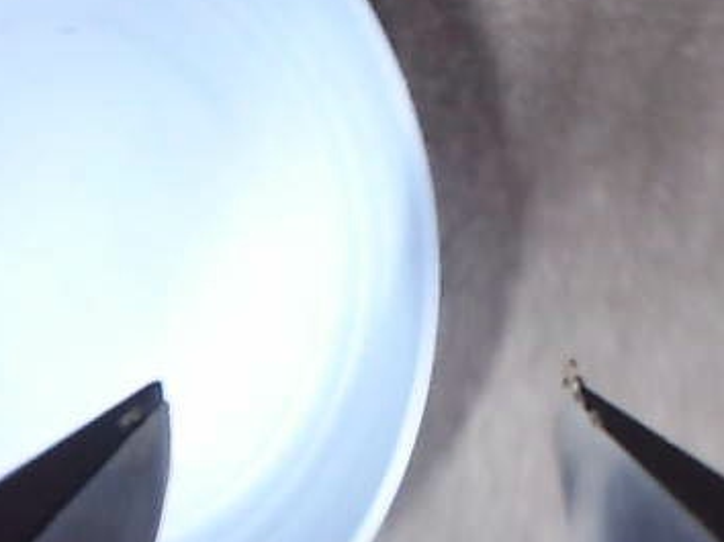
**So is the blue plate at (43, 211) further from the camera than 0.4 meters, would you say?**
No.

**Say the depth of pixel (354, 113). Give it in meters.**
0.185

**Figure out whether pixel (608, 50) or pixel (91, 393) is nearer the camera.**
pixel (608, 50)

